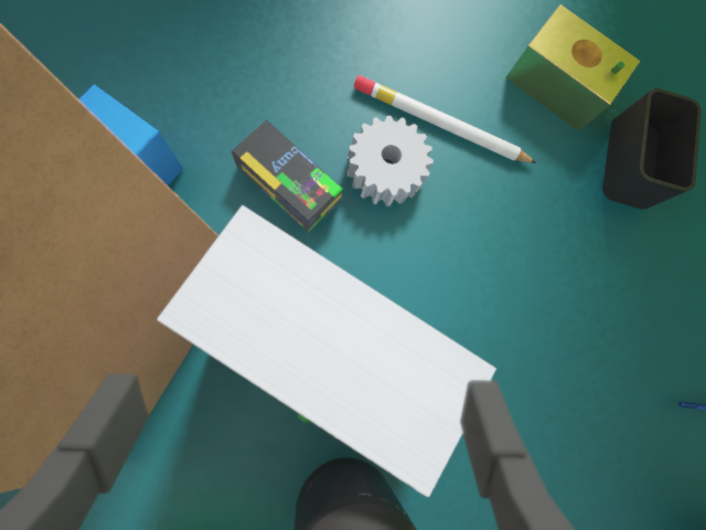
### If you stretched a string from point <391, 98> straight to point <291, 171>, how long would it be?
0.09 m

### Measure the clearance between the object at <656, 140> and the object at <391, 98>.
0.05 m

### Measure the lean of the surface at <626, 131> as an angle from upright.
0 degrees

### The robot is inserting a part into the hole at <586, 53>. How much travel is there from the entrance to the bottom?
0.01 m

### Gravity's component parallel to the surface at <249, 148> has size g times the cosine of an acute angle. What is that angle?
90 degrees

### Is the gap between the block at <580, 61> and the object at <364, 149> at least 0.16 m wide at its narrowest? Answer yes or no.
no

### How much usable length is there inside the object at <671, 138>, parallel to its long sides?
0.06 m

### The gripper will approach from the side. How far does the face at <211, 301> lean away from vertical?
90 degrees

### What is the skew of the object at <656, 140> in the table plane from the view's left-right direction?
75 degrees

